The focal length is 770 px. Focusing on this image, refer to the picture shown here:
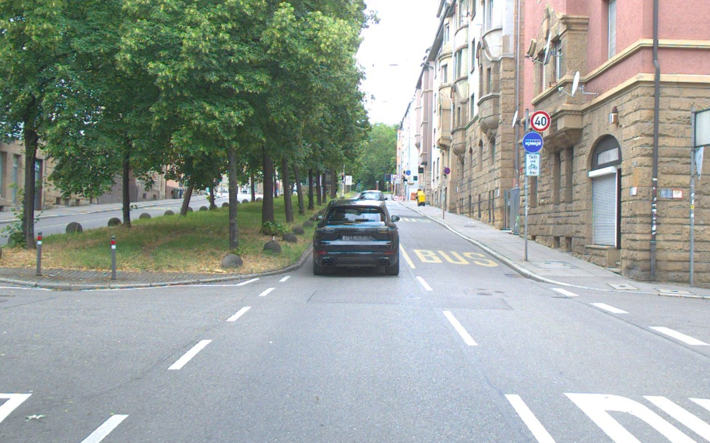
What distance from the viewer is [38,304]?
37.8 feet

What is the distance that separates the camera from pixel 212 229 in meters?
27.0

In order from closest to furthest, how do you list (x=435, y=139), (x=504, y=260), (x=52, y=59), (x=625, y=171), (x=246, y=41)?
(x=52, y=59)
(x=625, y=171)
(x=246, y=41)
(x=504, y=260)
(x=435, y=139)

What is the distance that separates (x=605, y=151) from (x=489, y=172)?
19444mm

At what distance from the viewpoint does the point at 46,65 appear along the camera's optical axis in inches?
696

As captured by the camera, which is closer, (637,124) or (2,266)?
(2,266)

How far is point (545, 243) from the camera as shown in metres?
27.6

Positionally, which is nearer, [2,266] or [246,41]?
[2,266]

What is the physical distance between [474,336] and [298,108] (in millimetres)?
10233

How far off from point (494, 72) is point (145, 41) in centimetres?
2448

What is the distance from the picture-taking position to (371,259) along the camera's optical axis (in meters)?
16.5

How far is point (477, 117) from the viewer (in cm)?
4501

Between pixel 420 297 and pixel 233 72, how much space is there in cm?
717

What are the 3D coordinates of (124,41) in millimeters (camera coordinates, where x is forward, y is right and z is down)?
(16185, -4817, -3581)

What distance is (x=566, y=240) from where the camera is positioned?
2483cm

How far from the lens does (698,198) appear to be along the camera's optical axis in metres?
18.1

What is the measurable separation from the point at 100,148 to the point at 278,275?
4922 millimetres

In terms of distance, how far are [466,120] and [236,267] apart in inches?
1366

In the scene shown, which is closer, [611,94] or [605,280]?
[605,280]

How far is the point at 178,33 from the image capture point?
16720 millimetres

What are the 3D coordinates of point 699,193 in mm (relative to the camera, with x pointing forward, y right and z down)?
(18114, 8300, -648)

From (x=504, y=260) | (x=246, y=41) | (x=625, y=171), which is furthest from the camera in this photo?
(x=504, y=260)

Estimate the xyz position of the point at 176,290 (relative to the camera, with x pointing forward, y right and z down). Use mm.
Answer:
(14136, -3233, 1198)
